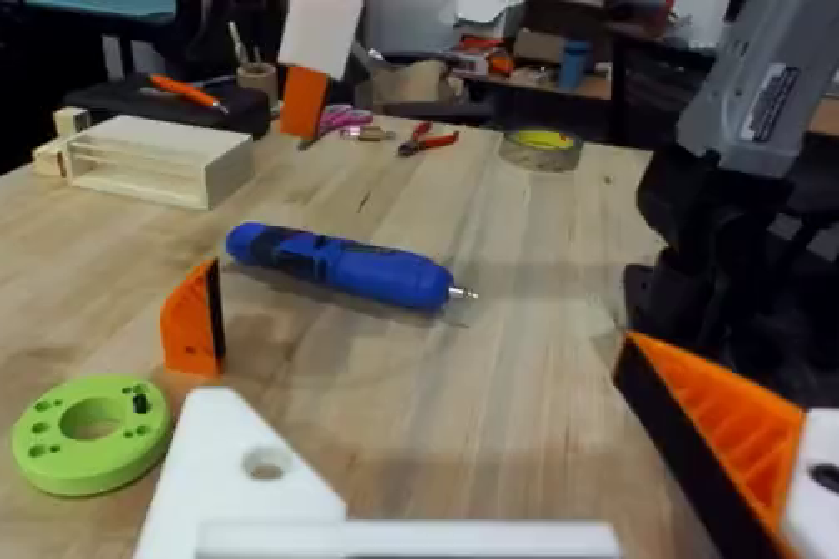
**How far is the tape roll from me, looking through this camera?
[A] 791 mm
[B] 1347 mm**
[A]

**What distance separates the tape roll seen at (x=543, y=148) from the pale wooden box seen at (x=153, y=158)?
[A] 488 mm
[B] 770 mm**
[A]

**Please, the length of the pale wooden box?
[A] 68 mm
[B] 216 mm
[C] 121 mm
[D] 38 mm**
[B]

